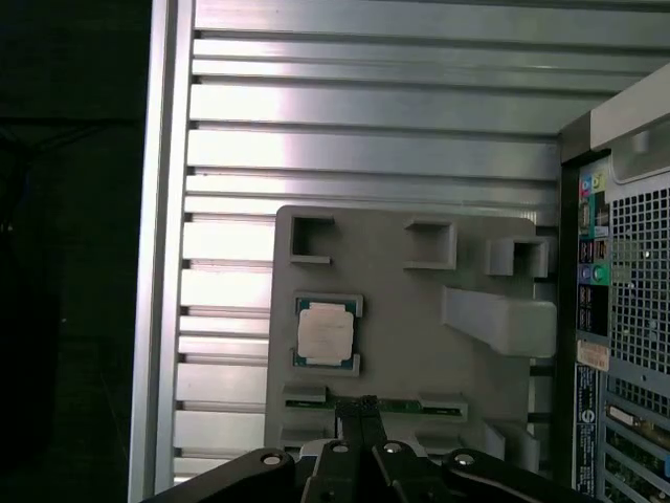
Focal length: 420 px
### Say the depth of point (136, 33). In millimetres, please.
1203 mm

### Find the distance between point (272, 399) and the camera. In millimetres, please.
343 mm

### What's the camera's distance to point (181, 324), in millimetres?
353 mm

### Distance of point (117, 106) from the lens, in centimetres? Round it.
119 cm

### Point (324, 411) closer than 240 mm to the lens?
no

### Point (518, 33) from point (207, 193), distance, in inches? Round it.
12 in

